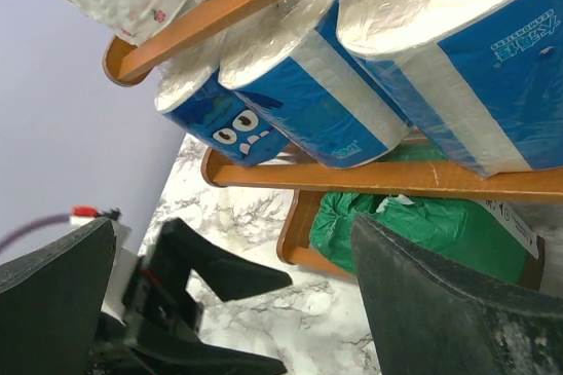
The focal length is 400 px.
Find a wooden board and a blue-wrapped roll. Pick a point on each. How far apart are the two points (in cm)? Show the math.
Wooden board: at (427, 179), depth ≈ 23.1 cm
Blue-wrapped roll: at (287, 64), depth ≈ 21.7 cm
Gap across the image ≈ 10.3 cm
Depth gap = 23.1 − 21.7 = 1.4 cm
Distance = √(gap across the image² + depth gap²) = √(10.3² + 1.4²) = 10.4 cm
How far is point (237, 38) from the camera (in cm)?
26.8
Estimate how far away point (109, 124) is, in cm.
91.6
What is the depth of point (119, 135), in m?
0.930
